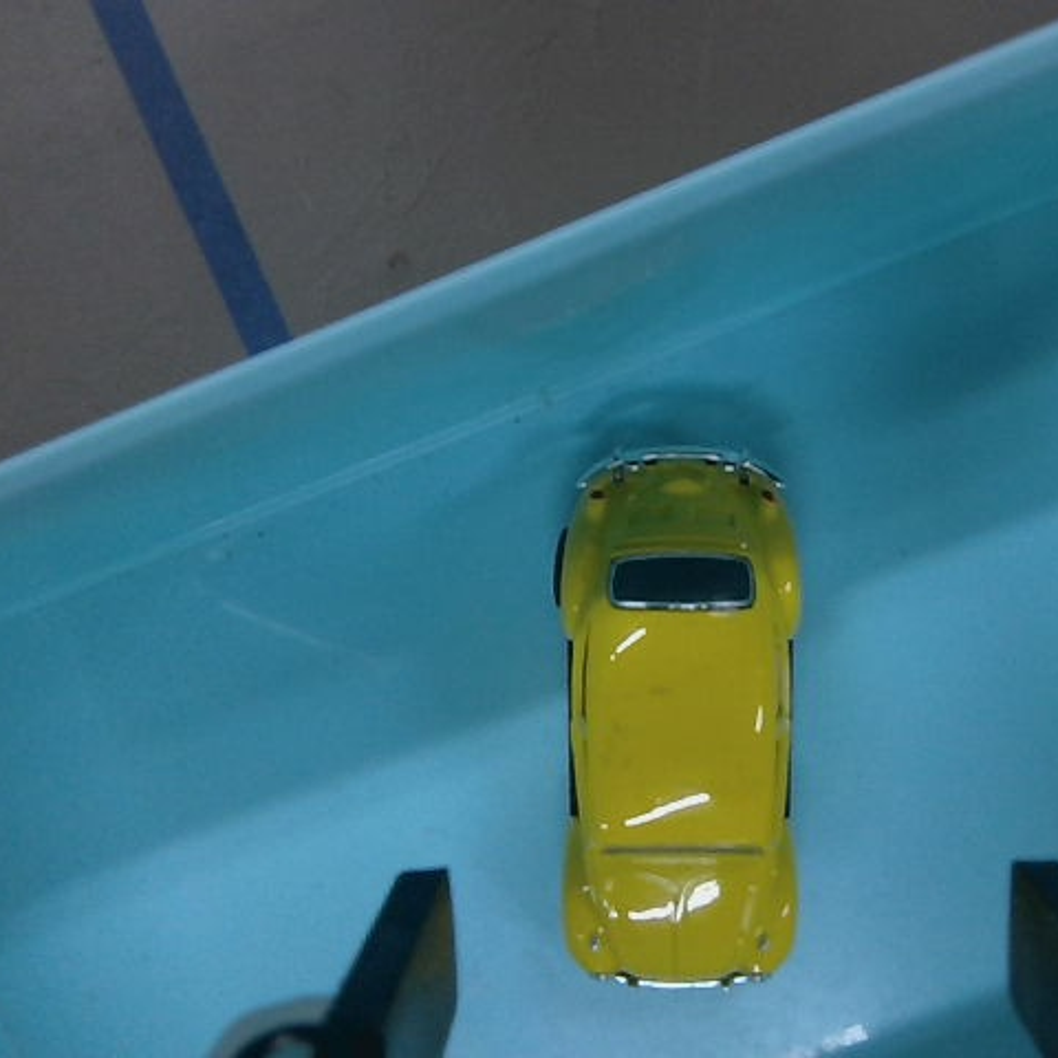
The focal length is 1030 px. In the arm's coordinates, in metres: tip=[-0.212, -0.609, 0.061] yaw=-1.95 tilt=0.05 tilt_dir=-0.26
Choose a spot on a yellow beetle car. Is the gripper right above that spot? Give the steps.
Yellow beetle car: pixel (677, 585)
Going straight down, the gripper lands at: (717, 840)
Error right in the picture ≈ -0.006 m
Error up in the picture ≈ 0.047 m
Picture right, in the arm's axes = (cos(yaw), sin(yaw)) = (cos(-1.95), sin(-1.95)) = (-0.370, -0.929)
Picture up, in the arm's axes = (-sin(yaw), cos(yaw)) = (0.929, -0.370)
Move = error right × picture right + error up × picture up = -0.006 × (-0.370, -0.929) + 0.047 × (0.929, -0.370) = (0.046, -0.012) m
Target = tip + move = (-0.212, -0.609) + (0.046, -0.012) = (-0.166, -0.621) m
Length of the move = √(0.046² + (-0.012)²) = 0.048 m
Lined up (within 0.02 m)? 0.048 ≥ 0.02, so no
